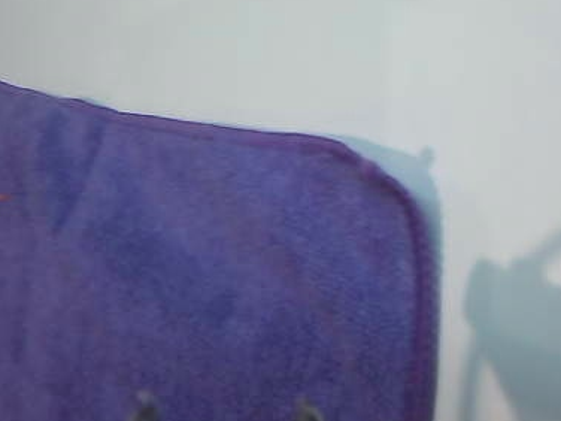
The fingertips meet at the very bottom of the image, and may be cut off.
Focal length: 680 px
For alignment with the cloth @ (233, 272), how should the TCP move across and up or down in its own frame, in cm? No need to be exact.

1 left and 5 down

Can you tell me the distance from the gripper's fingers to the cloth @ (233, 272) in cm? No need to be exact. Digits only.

10

